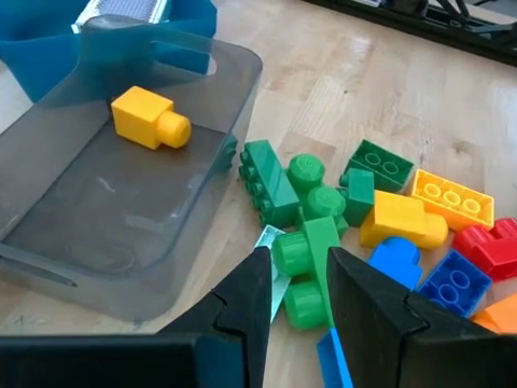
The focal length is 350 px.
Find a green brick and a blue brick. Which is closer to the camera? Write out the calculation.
Green brick: pixel (373, 160), depth ≈ 29.4 cm
Blue brick: pixel (457, 285), depth ≈ 22.4 cm
Compare the depths: 22.4 < 29.4
Answer: blue brick
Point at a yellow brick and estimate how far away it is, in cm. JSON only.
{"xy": [453, 201], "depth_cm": 27.2}
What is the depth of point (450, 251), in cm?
23.9
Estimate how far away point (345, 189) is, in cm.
26.1
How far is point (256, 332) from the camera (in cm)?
7.0
